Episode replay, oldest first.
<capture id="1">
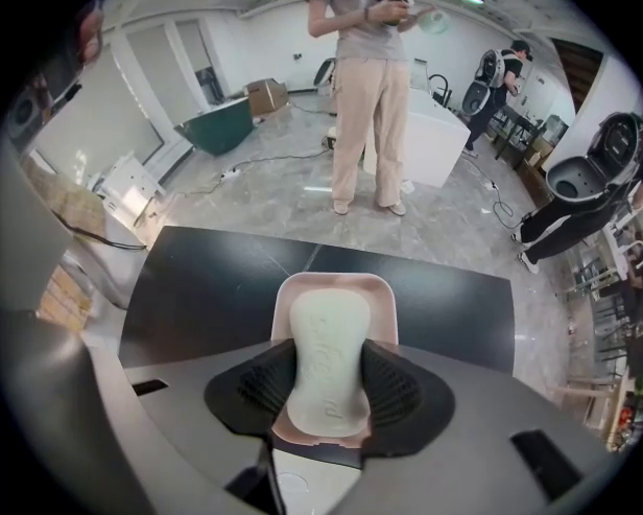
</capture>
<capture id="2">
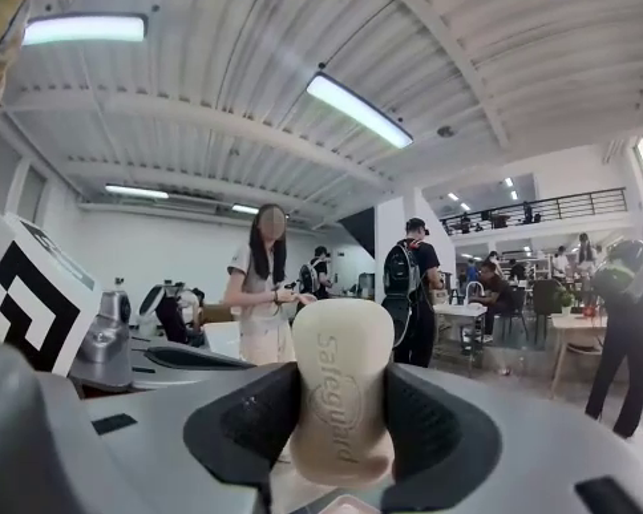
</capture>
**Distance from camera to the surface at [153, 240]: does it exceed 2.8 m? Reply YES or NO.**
YES

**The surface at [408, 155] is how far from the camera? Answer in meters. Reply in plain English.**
The surface at [408, 155] sits about 2.82 m away.

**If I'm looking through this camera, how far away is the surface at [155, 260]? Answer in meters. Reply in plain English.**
4.33 m from the camera.

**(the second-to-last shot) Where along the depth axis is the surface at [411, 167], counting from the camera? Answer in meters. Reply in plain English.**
Roughly 1.19 m.

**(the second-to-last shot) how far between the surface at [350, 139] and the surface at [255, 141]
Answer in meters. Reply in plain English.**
approx 1.71 m

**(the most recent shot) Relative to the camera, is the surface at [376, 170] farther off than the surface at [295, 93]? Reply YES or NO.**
YES

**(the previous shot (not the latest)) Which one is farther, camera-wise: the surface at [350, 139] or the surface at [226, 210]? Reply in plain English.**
The surface at [226, 210] is further away.

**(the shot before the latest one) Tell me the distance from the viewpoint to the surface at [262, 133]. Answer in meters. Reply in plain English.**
It's about 1.85 m away.

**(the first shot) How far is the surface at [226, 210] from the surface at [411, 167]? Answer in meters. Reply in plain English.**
I'd say 1.64 m.

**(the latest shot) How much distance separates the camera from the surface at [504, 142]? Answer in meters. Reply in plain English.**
It's roughly 1.79 m from the lens.

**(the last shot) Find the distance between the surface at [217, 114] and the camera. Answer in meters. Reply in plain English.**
Maybe 2.07 m.

